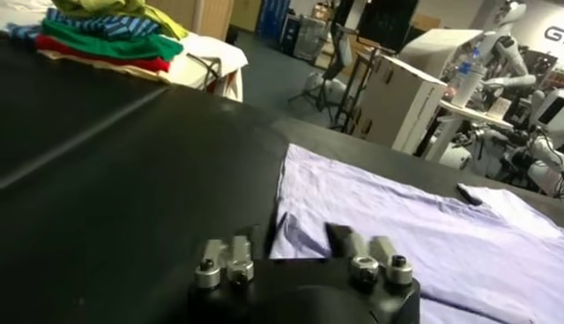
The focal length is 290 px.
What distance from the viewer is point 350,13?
2912mm

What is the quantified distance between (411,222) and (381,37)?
194.4 cm

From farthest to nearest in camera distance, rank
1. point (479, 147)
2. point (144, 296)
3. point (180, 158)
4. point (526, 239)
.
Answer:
point (479, 147), point (526, 239), point (180, 158), point (144, 296)

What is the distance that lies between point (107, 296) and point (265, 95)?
3212 mm

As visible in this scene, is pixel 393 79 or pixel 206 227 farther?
pixel 393 79

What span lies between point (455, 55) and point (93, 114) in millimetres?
2446

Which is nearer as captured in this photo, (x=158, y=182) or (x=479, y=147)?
(x=158, y=182)

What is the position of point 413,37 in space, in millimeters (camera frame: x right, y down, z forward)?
(1370, -1311, 2999)

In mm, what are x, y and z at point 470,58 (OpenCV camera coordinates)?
(891, -496, 1360)

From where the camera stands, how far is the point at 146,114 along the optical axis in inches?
17.21

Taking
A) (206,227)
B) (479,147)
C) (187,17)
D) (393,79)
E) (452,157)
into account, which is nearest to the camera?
(206,227)

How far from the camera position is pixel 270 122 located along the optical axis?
1.775 feet

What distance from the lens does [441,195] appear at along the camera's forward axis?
484 mm

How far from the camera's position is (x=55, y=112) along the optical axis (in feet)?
1.230

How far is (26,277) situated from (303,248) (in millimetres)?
213

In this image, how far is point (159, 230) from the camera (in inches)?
10.18

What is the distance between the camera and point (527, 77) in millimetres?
2290

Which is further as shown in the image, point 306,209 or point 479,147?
point 479,147

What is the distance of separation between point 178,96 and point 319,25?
5.827 meters

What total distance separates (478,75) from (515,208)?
98.0cm

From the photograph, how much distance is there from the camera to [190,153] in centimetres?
38.1

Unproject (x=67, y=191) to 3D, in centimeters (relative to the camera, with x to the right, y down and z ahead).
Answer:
(-20.0, 2.6, 26.6)

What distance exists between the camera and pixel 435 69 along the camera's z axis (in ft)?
7.358
